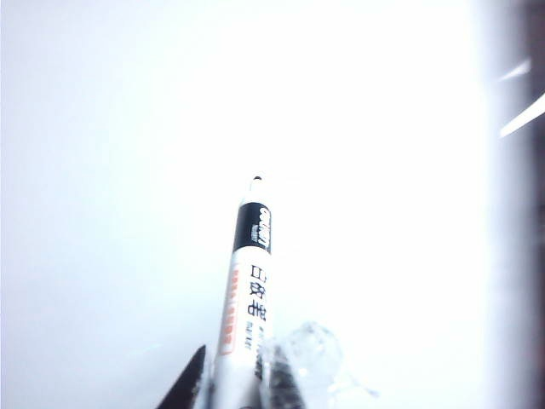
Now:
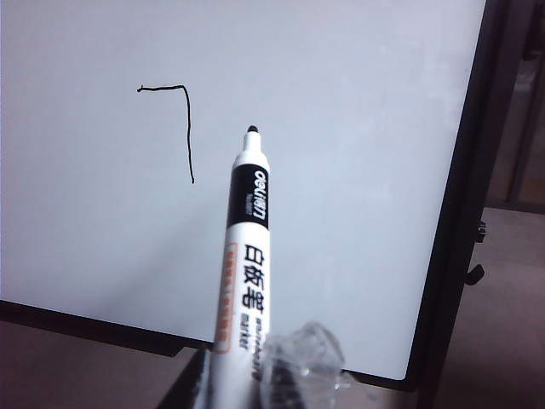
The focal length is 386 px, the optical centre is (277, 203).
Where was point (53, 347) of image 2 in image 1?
out of view
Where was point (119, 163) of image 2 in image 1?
out of view
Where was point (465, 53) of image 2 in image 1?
out of view
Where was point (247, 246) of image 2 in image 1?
moved
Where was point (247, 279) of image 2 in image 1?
moved
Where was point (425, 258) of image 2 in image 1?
out of view
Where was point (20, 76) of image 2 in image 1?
out of view
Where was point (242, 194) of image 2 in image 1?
moved
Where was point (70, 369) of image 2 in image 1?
out of view
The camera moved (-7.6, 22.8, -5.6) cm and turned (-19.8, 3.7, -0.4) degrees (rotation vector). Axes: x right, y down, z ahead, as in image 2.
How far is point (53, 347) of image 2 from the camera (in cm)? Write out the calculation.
Same point in image 1: out of view, so can't triangulate
Depth: about 55.9 cm
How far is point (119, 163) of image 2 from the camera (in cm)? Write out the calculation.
Same point in image 1: out of view, so can't triangulate
Depth: about 48.7 cm
